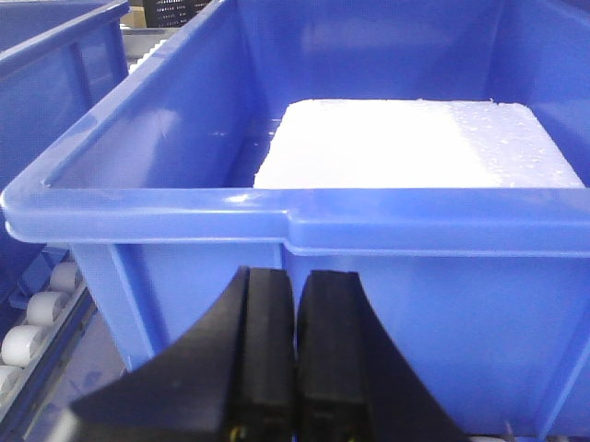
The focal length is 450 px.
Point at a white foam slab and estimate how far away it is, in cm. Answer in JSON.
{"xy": [415, 143], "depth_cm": 40.1}
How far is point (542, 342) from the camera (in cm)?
21.0
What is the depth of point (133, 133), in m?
0.252
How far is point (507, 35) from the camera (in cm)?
52.8
